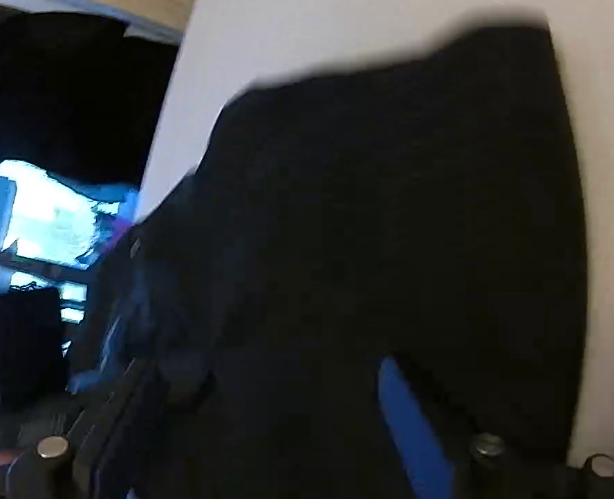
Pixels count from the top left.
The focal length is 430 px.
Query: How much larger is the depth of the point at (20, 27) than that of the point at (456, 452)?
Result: Close to 88.0cm.
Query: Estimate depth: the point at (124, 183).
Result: Depth: 120.9cm.
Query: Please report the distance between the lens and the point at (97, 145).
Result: I'd say 111.1cm.
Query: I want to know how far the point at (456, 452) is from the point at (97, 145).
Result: Roughly 126.5cm.
